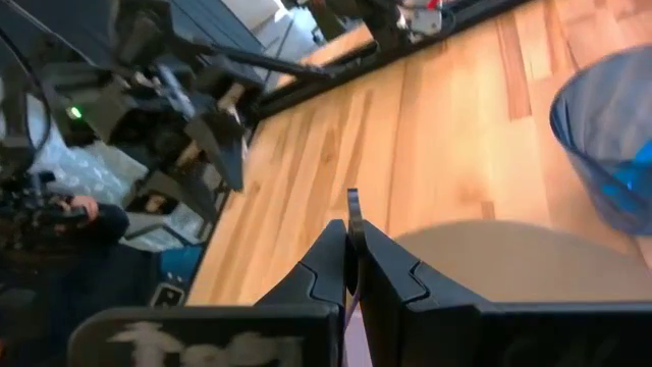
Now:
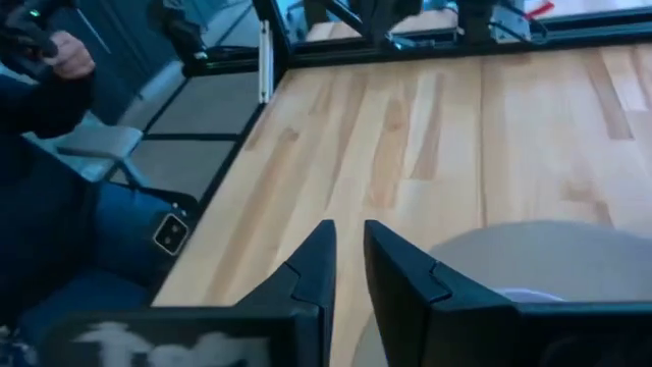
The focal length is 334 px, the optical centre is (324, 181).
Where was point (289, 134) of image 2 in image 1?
[255, 187]
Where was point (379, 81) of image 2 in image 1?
[322, 112]
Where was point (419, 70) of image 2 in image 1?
[353, 91]
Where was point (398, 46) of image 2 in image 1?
[332, 75]
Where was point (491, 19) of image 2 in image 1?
[399, 23]
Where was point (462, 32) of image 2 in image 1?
[378, 43]
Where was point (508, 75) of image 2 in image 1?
[427, 72]
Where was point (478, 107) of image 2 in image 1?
[395, 117]
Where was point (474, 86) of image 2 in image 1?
[395, 94]
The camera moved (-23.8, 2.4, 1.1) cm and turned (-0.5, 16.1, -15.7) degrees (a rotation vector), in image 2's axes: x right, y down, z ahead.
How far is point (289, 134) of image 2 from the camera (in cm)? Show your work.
In image 1: (255, 187)
Lens distortion: small
Without the rotation = (255, 187) rotated by (0.5, -16.1, 15.7) degrees = (151, 150)
Disparity in x = 151 - 289 = -138 px
Pixels from centre = 151 - 324 = -173 px
Depth = (focal length * move right - pixels from centre * move ahead) / disparity = (334 * (-23.8) - (-173) * 1.1) / (-138) = (-7949.2 - (-190.3)) / (-138) = -7758.9 / (-138) = 56.2 cm
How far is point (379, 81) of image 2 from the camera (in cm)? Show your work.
In image 1: (322, 112)
Lens distortion: small
Without the rotation = (322, 112) rotated by (0.5, -16.1, 15.7) degrees = (247, 96)
Disparity in x = 247 - 379 = -132 px
Pixels from centre = 247 - 324 = -77 px
Depth = (focal length * move right - pixels from centre * move ahead) / disparity = (334 * (-23.8) - (-77) * 1.1) / (-132) = (-7949.2 - (-84.7)) / (-132) = -7864.5 / (-132) = 59.6 cm
